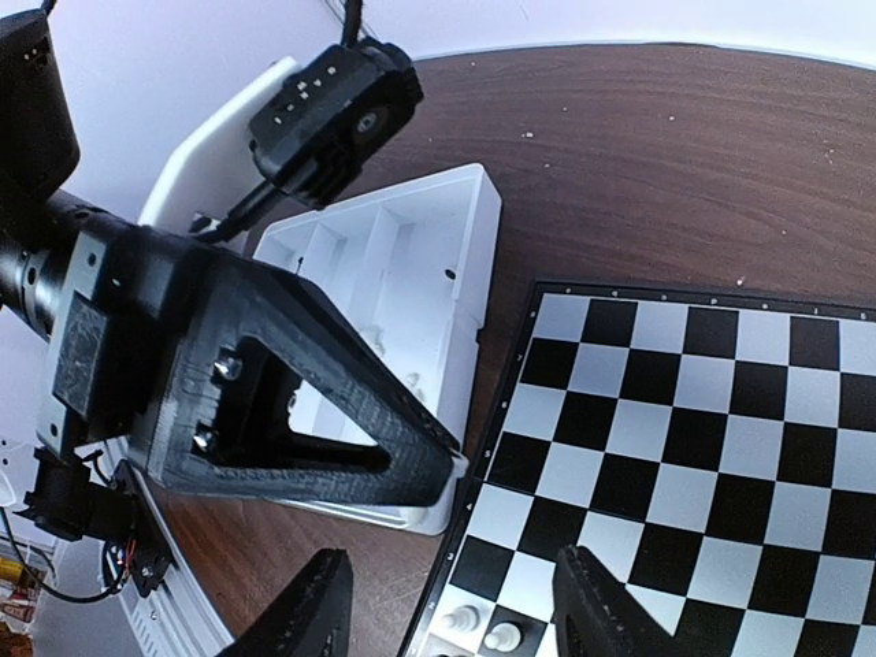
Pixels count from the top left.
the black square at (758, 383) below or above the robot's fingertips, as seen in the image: Above.
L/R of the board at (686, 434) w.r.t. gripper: Right.
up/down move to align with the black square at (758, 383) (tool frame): Down: 25 millimetres.
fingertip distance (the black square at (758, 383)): 203 millimetres.
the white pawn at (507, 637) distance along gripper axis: 58 millimetres.
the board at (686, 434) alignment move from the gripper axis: Right: 124 millimetres, then down: 52 millimetres.
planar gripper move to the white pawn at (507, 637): Right: 30 millimetres, then down: 142 millimetres.
